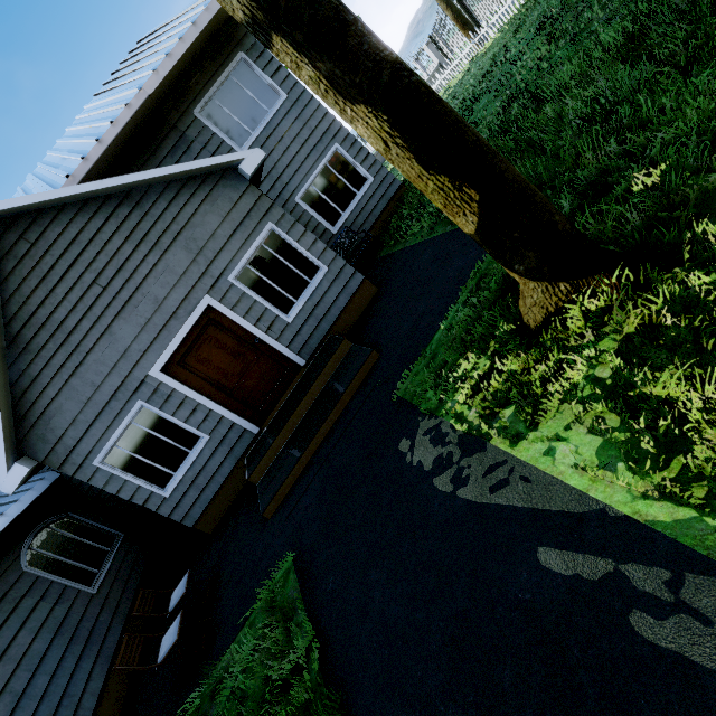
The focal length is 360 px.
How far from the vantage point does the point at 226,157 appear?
611 cm

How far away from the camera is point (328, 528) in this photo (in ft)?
13.1

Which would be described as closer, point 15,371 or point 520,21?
point 15,371

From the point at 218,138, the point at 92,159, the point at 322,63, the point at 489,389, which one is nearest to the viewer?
the point at 322,63

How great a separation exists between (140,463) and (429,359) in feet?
18.6

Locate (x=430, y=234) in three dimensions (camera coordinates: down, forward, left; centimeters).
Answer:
(-246, 712, -143)

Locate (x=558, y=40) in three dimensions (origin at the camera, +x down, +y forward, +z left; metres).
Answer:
(-6.58, 7.43, -4.17)

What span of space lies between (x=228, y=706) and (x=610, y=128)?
282 inches

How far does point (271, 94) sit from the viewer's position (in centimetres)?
923

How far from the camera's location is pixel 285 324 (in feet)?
23.1

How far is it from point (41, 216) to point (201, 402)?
3.84m

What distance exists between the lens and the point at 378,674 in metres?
2.51

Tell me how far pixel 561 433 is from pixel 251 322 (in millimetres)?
5681

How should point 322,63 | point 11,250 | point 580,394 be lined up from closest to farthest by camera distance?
point 322,63
point 580,394
point 11,250

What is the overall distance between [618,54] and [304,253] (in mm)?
5375

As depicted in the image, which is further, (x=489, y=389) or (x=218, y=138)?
(x=218, y=138)

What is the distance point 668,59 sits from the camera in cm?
384

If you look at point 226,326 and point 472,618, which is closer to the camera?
point 472,618

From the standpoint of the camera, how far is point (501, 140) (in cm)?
660

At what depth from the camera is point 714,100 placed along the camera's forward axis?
312 cm

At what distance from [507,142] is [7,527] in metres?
11.7

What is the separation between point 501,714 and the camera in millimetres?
1859

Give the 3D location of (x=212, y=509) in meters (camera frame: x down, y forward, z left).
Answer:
(2.98, 7.04, 2.87)
